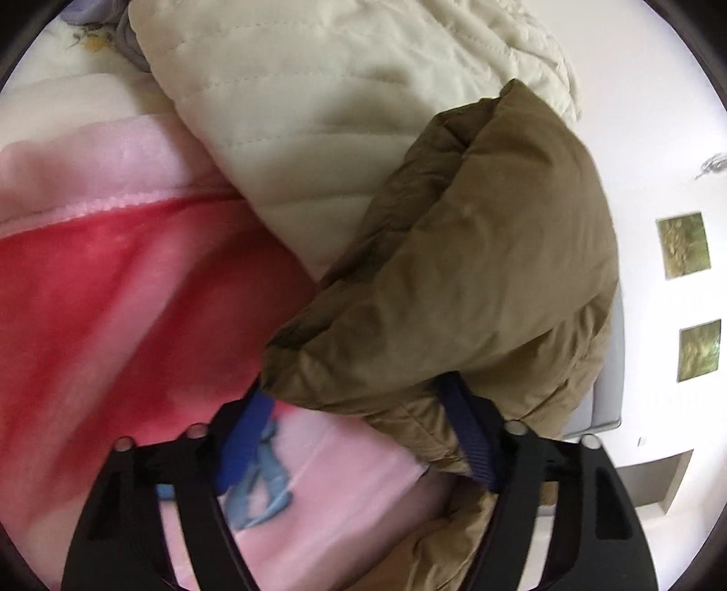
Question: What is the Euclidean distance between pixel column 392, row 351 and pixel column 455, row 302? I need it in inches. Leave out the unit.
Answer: 0.9

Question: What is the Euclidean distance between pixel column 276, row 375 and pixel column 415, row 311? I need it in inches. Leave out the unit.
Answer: 1.9

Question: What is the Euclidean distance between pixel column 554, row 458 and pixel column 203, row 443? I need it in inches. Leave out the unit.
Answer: 4.0

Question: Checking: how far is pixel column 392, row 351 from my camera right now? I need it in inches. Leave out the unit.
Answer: 3.1

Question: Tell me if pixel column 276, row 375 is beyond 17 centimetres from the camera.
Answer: no

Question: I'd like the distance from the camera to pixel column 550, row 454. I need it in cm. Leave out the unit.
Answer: 6.2

